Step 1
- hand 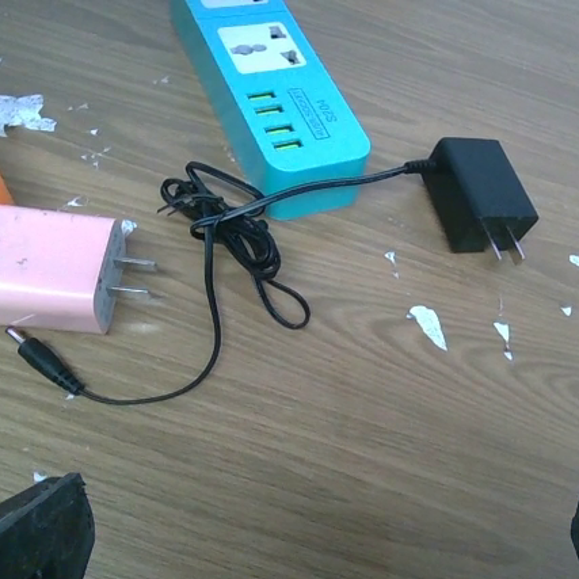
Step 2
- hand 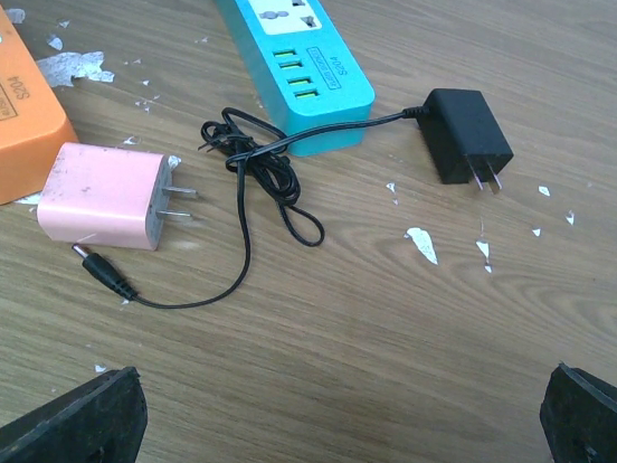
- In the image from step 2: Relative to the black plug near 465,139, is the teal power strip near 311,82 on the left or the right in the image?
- left
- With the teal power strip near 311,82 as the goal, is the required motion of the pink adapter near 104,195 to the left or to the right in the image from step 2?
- right
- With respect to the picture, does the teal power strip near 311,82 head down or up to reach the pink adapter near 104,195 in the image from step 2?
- down
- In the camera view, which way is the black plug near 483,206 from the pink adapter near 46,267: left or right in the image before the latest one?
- right
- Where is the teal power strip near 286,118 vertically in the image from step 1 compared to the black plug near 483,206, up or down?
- up
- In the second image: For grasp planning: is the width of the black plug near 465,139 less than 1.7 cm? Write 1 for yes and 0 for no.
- 0
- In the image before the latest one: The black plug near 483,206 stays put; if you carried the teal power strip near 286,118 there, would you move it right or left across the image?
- right
